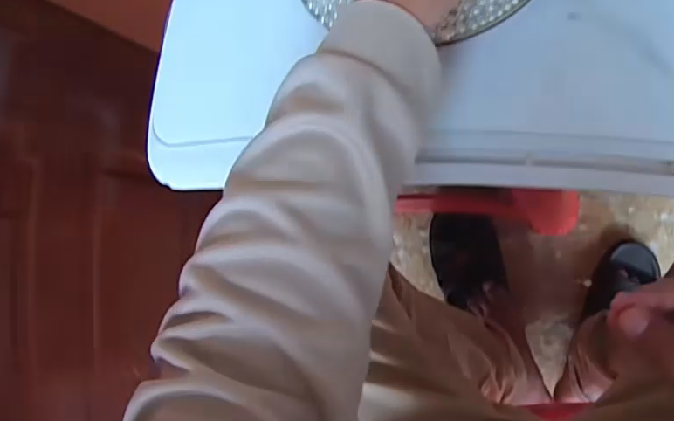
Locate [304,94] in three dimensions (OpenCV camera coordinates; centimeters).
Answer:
(-2.0, -6.3, 28.9)

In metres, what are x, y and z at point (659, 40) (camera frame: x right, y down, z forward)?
(0.228, -0.138, 0.335)

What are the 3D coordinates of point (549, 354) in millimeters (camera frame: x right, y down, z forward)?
(337, 230, 786)

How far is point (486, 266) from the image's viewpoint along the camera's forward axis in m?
0.803

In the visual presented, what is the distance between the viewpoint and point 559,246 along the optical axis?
0.793 m

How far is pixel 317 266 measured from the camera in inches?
9.99

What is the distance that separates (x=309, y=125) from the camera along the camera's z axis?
0.901ft

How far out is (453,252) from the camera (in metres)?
0.802

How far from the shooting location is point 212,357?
235mm

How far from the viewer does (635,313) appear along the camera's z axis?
0.236 m

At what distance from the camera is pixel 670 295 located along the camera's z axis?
22.9 centimetres

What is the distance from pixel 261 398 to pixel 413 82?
185 mm

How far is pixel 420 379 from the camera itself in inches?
18.54
